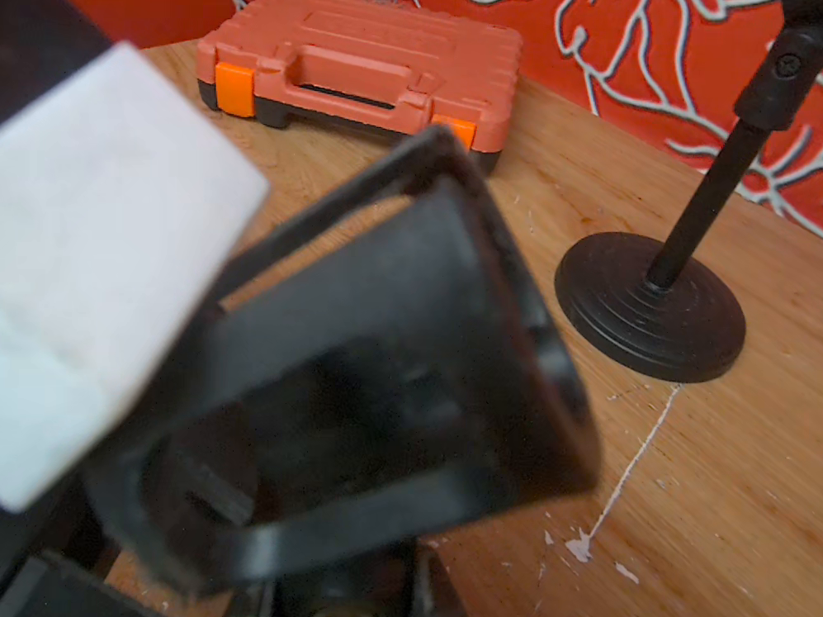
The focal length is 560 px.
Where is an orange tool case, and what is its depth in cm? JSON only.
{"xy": [380, 67], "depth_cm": 46.7}
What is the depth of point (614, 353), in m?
0.33
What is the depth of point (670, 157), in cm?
52.0
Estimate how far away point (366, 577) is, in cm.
7.3
